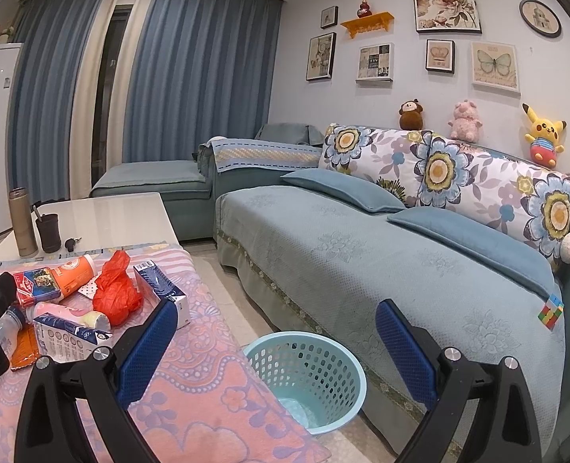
In the comparison between the light blue basket at 306,379 and point 156,60, the closer to the camera is the light blue basket at 306,379.
The distance from the camera to point 376,408 is 47.2 centimetres.
In this image, the depth of the blue sofa at 379,263 is roughly 56.6 centimetres.
